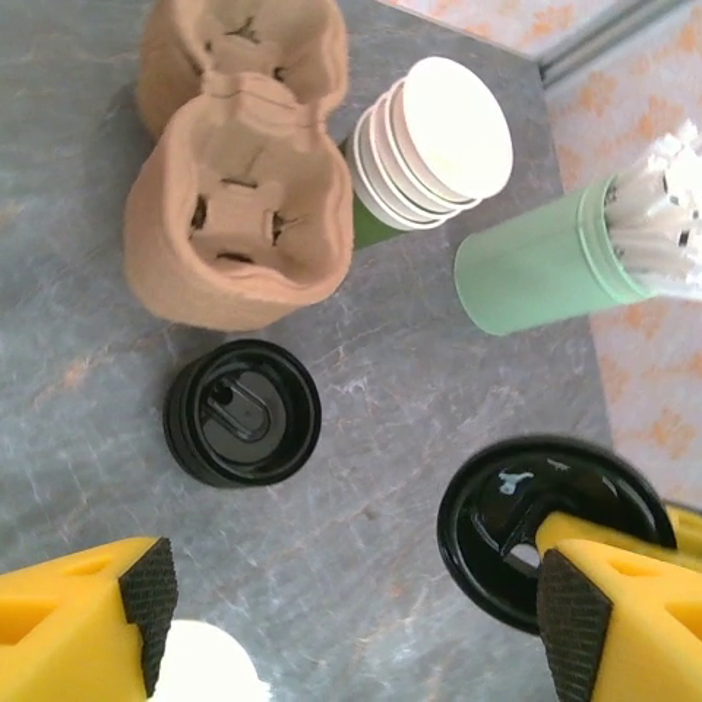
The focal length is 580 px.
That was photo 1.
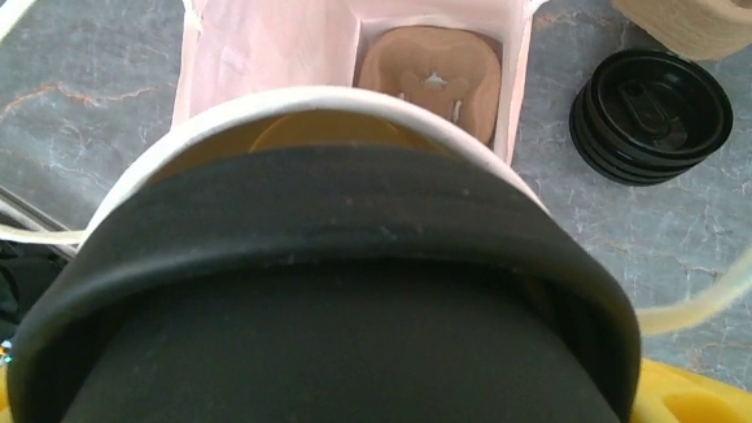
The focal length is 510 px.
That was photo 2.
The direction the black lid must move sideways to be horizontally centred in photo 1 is right.
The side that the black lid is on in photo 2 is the right.
